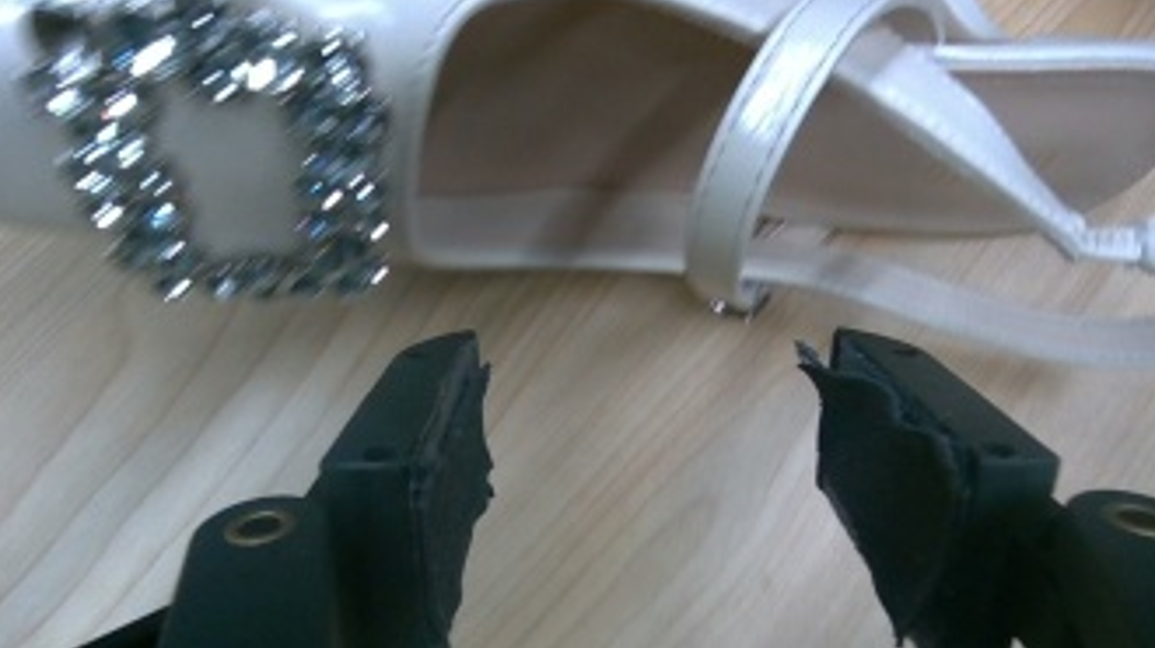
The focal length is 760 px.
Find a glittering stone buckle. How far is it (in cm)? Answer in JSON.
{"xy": [134, 47], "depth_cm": 10.5}
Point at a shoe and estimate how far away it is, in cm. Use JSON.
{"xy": [540, 131], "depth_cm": 16.3}
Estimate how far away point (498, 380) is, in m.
0.171
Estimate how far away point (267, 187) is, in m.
0.118
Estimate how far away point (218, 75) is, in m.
0.108
